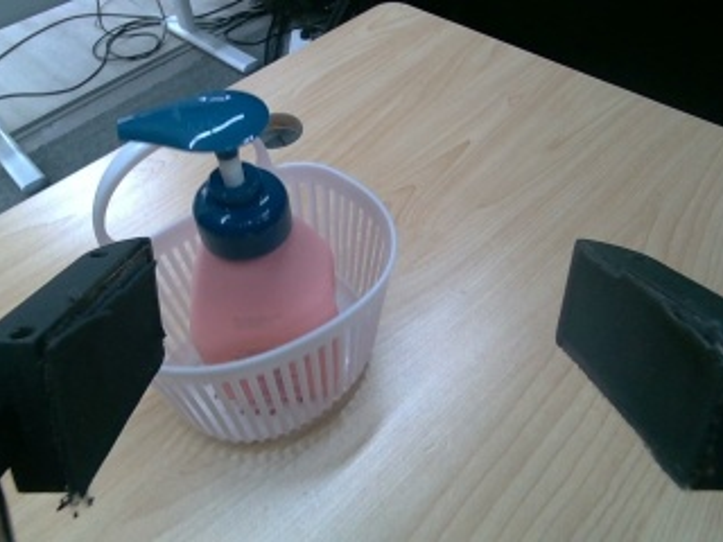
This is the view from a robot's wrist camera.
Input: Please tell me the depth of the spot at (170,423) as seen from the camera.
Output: ~267 mm
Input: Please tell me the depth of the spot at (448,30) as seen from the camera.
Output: ~519 mm
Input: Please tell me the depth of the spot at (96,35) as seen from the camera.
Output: ~1784 mm
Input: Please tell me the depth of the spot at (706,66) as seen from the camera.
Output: ~1117 mm
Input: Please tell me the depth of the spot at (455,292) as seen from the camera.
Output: ~319 mm
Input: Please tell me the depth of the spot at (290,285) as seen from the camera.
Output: ~201 mm
